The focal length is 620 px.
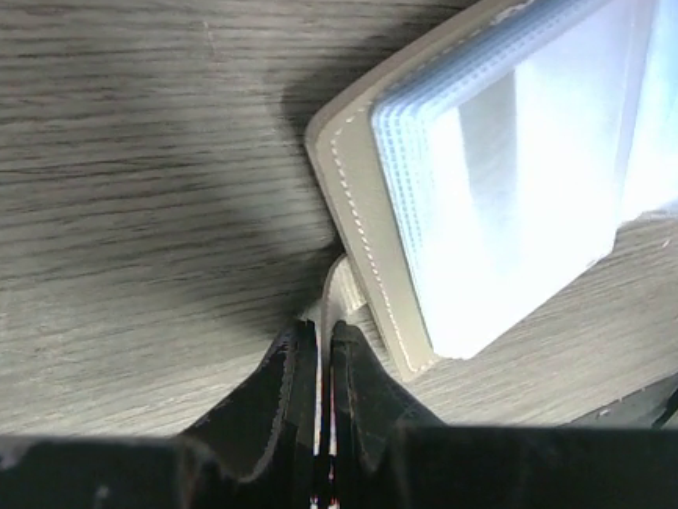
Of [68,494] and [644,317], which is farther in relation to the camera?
[644,317]

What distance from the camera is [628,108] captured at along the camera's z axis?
0.146 meters

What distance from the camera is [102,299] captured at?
114mm

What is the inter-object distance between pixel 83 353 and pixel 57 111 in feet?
0.172

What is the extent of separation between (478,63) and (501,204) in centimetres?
4.0

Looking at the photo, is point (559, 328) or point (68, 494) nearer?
point (68, 494)

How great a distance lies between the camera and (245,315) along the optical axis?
0.451 feet

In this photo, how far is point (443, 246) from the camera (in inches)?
5.50

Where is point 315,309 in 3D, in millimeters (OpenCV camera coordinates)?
(-6, 13, 149)

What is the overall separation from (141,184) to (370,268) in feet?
0.189

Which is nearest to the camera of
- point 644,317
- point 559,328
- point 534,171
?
point 534,171

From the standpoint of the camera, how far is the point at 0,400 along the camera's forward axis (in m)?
0.117

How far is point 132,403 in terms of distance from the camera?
137 millimetres

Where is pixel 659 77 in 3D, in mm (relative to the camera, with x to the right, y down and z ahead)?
(78, -43, 149)

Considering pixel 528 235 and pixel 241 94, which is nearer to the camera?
pixel 241 94

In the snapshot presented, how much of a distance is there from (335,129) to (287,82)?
0.040ft

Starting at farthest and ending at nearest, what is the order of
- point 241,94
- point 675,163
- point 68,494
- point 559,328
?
point 559,328
point 675,163
point 241,94
point 68,494

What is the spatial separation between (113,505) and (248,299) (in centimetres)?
10.3

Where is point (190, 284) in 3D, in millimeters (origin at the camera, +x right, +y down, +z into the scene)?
(-30, 6, 123)

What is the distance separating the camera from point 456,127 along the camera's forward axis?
0.383ft

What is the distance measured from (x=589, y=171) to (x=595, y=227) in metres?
0.027

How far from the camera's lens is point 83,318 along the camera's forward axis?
0.376 ft

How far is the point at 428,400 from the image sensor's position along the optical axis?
217mm
